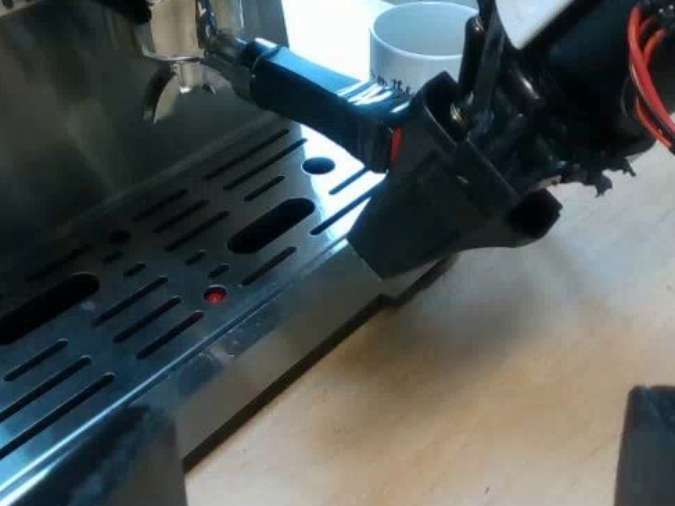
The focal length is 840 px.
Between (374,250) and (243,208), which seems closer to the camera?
(374,250)

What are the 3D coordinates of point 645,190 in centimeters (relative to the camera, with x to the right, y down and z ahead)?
(20.5, -4.2, 55.3)

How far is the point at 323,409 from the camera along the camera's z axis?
41.2cm

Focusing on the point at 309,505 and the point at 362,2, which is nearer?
the point at 309,505

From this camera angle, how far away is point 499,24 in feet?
0.85

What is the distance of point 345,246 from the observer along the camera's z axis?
1.377 ft

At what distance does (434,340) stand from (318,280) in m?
0.08

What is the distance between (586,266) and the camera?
1.622ft

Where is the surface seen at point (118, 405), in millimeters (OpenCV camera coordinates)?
(-88, 61, 343)

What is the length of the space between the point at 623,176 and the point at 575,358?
0.18m

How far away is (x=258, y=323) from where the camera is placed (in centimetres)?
38.3

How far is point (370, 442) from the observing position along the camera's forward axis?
0.40 metres

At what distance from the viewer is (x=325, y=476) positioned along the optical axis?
38.2cm

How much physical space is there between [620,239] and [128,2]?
32.3 cm

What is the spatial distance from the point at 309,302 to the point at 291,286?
0.039 feet

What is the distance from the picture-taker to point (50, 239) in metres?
0.42

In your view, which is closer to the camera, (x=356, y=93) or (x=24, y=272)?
(x=356, y=93)
